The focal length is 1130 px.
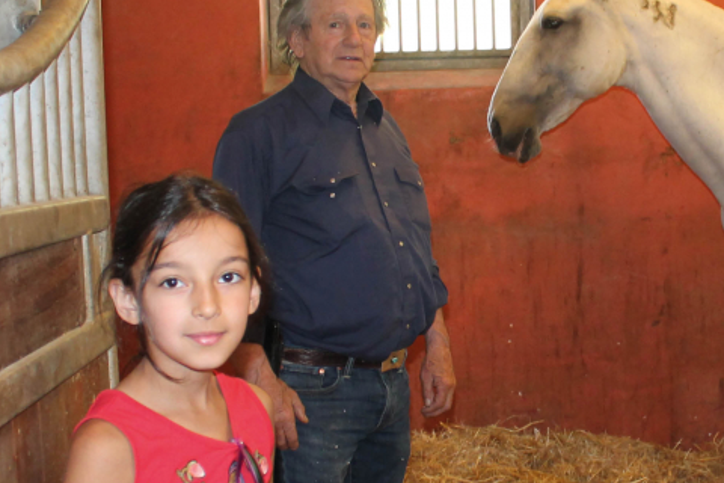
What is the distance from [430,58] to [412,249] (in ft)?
8.76

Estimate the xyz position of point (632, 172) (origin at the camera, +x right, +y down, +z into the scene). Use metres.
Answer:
(1.20, -0.31, 4.92)

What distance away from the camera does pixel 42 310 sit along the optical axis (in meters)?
1.68

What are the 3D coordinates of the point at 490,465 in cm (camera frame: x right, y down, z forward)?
(52, 91, 455)

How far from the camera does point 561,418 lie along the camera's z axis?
5.00 metres

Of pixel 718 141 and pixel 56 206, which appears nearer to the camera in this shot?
pixel 56 206

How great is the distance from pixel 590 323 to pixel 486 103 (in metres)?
1.09

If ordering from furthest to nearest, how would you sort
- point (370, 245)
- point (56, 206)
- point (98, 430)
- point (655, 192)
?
point (655, 192) → point (370, 245) → point (56, 206) → point (98, 430)

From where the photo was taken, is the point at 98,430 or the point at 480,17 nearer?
the point at 98,430

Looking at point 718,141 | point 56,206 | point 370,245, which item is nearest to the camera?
point 56,206

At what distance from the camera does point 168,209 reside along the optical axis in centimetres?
148

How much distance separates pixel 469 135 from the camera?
16.4 ft

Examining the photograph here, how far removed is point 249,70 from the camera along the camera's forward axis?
5.12 meters

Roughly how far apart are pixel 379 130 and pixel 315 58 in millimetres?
238

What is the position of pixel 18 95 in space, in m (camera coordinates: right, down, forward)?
(-0.48, -0.20, 1.71)

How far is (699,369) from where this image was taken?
193 inches

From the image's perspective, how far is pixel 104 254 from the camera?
80.0 inches

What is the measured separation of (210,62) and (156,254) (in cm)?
378

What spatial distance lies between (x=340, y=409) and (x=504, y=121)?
1964 millimetres

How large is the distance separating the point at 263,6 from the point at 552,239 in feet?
5.35

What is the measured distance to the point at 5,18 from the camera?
2.00m

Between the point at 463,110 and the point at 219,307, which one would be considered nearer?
the point at 219,307

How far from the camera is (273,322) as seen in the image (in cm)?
251
